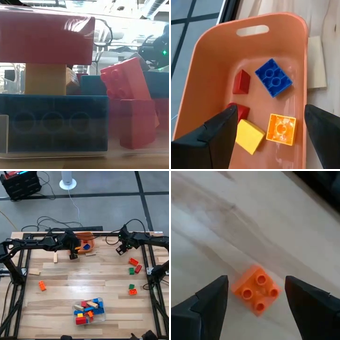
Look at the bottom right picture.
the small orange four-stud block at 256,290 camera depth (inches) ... 5.1
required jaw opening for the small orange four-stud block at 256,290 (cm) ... 3.5
